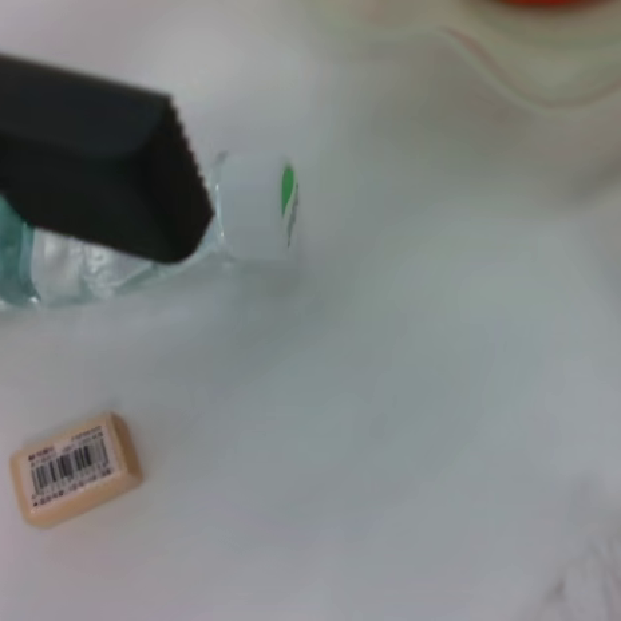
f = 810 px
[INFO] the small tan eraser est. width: 1 inch
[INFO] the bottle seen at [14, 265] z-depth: 9 inches
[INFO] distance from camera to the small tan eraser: 9 inches
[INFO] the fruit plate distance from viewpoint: 11 inches
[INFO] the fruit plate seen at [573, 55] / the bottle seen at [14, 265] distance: 8 inches
